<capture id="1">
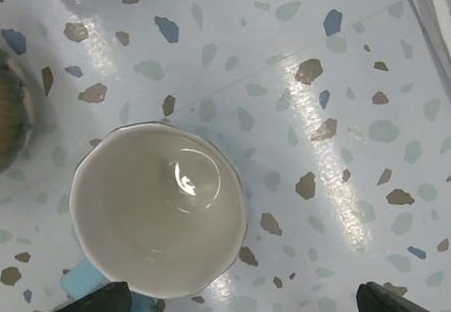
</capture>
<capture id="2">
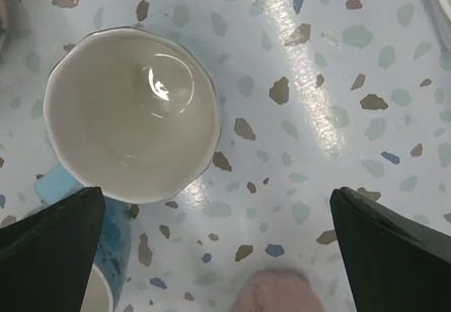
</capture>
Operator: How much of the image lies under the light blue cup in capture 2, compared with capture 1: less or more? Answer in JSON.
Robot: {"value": "more"}
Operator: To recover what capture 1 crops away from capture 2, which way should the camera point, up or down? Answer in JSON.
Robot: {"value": "down"}
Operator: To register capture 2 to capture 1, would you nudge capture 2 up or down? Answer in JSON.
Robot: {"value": "down"}
